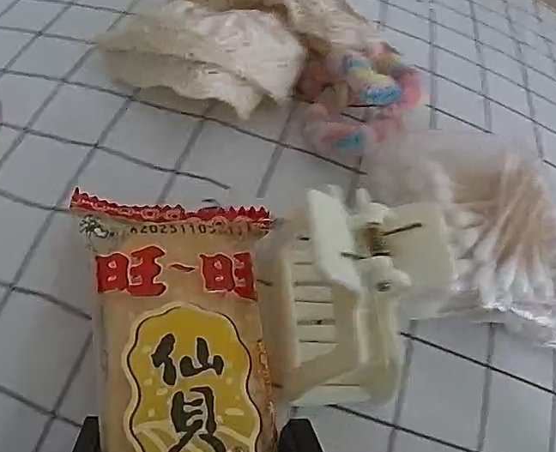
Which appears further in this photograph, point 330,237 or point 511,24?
point 511,24

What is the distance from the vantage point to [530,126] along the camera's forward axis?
0.792 ft

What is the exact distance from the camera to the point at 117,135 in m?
0.178

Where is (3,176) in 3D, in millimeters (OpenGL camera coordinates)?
(-90, 19, -158)

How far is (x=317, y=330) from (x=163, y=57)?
0.105 m

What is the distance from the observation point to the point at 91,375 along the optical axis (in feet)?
0.415

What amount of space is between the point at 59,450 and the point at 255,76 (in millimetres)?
130

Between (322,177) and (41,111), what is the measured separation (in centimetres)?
10.5

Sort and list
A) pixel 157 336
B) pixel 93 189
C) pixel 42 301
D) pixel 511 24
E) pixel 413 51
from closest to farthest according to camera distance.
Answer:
pixel 157 336 < pixel 42 301 < pixel 93 189 < pixel 413 51 < pixel 511 24

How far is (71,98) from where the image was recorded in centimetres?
18.5

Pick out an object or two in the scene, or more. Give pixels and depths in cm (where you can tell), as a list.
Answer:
- pastel hair tie [354, 101]
- yellow snack packet [183, 387]: 10.2 cm

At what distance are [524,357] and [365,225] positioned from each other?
3.42 inches

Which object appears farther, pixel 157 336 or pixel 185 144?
pixel 185 144

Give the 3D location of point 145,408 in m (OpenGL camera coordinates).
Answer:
(-0.026, -0.036, -0.097)

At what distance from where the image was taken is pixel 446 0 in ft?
1.006

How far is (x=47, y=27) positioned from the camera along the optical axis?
0.211m

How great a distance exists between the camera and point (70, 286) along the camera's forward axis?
14.0 cm

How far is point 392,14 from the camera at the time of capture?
0.274 meters
